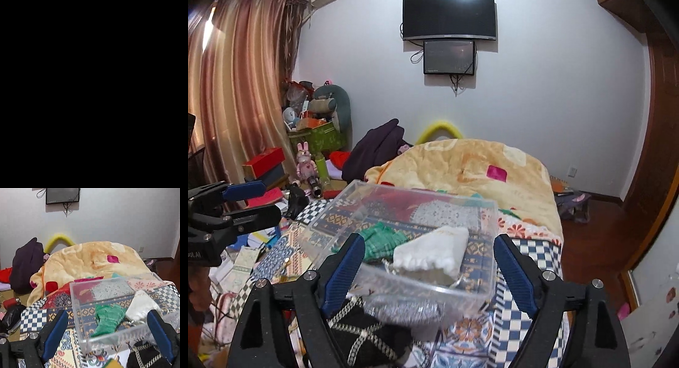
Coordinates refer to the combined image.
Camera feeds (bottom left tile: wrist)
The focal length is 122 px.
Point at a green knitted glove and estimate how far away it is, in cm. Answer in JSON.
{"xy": [109, 321], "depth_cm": 26.8}
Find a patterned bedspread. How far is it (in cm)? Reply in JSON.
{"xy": [33, 321], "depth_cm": 27.1}
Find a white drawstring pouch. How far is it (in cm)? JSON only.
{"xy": [140, 309], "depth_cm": 28.7}
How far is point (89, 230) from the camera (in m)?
1.506
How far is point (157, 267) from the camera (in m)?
2.052
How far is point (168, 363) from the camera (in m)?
0.161
